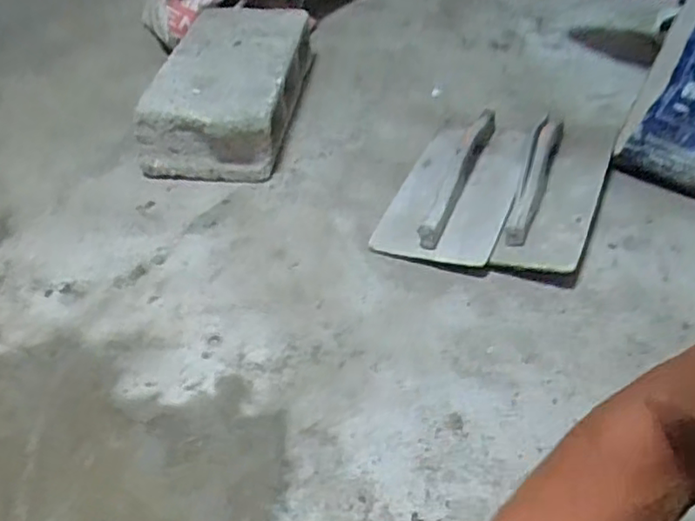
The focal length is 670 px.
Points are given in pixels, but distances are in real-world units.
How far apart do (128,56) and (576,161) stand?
83.4 centimetres

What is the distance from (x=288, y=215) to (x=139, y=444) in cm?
38.1

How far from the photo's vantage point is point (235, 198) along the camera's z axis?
3.057ft

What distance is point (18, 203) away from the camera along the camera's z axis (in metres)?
0.941

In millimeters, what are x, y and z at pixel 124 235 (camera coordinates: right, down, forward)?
(-296, -33, 879)

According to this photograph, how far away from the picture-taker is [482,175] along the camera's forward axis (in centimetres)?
93.5

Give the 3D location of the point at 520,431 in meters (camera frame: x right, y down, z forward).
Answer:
(0.166, 0.164, 0.644)

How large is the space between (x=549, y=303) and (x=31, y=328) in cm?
59.5

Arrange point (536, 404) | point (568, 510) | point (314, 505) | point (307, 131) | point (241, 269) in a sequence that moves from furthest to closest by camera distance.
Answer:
point (307, 131) > point (241, 269) > point (536, 404) > point (314, 505) > point (568, 510)

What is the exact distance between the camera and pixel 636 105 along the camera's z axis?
935 mm

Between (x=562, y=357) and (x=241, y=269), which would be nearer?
(x=562, y=357)

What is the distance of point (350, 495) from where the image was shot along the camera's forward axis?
1.974ft

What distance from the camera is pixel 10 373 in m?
0.706

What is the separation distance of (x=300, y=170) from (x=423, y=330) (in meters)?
0.348

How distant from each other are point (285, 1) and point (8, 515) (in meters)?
1.054

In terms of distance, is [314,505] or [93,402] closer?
[314,505]

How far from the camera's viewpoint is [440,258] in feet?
2.658

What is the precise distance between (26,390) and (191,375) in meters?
0.169

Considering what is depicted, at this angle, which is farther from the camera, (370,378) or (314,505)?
(370,378)

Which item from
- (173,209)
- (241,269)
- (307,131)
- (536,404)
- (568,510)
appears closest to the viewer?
(568,510)

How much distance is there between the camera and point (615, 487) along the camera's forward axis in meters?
0.381

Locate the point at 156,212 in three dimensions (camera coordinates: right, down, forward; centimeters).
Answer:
(-26.4, -6.6, 91.7)

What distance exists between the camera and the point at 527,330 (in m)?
0.747
